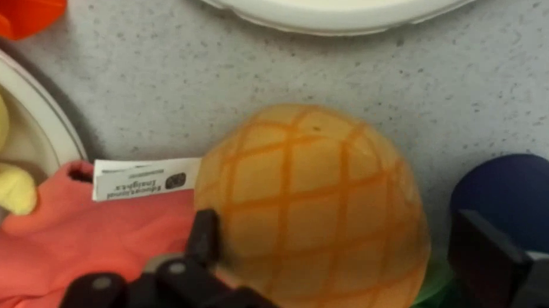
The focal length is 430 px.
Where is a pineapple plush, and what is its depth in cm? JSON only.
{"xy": [311, 194], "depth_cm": 14.2}
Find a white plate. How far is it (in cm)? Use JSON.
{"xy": [40, 103], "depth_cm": 17.3}
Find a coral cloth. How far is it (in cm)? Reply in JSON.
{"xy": [61, 247], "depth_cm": 21.8}
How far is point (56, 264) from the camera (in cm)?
22.4
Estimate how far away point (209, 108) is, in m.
0.193
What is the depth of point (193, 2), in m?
0.165
